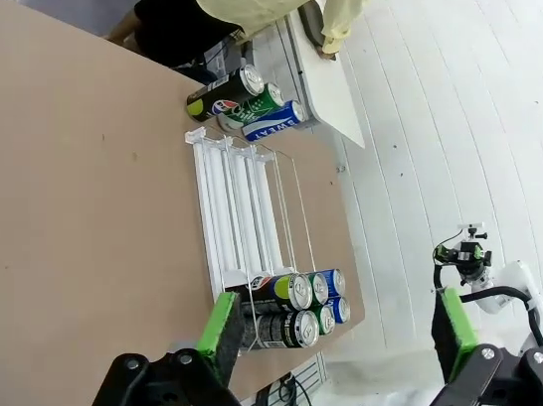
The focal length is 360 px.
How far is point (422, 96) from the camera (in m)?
1.948
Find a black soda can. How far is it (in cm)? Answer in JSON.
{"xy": [242, 84], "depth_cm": 57.4}
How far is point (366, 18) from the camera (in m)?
2.191
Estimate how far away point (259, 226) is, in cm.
70.9
